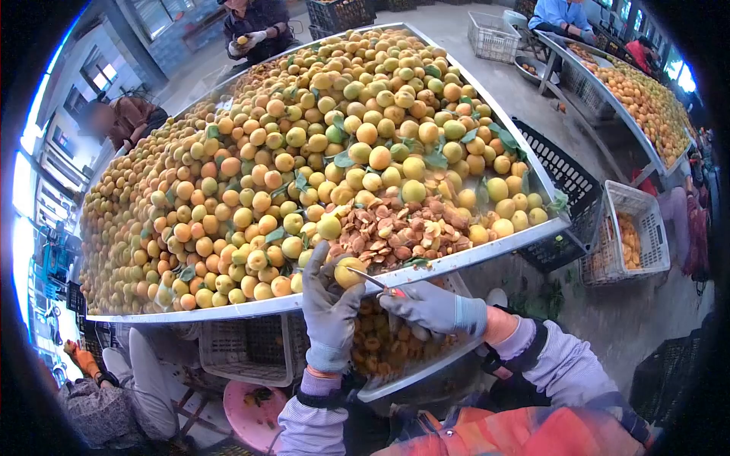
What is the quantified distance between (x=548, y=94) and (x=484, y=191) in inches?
67.36

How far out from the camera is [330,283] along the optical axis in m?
0.315

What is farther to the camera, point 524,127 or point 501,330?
point 524,127

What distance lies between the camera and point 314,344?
0.264 meters

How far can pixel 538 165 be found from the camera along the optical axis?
0.392 meters

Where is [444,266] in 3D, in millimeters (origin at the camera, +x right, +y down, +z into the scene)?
(119, 60, 352)

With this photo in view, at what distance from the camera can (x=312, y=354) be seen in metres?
0.262

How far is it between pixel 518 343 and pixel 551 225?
0.821 feet

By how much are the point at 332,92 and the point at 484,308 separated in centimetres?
58.7

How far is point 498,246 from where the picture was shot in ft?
1.149

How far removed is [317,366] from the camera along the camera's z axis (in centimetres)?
25.3

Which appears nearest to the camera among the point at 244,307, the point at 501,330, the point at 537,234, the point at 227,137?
the point at 501,330

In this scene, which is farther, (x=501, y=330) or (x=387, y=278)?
(x=387, y=278)

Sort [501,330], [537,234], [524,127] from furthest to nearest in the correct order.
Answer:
[524,127] > [537,234] > [501,330]

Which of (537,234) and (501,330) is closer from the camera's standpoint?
(501,330)

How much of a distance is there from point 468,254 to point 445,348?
0.344 metres

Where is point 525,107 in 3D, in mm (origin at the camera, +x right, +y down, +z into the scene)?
(1096, -852, 1214)

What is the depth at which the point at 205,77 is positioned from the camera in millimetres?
1399

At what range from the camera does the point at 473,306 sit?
0.826 feet

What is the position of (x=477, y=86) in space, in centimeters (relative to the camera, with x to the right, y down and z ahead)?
(29.6, -39.1, 50.7)

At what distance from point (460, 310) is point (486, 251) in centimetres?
14.5

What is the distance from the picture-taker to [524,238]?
347mm

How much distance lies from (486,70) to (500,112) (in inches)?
55.54
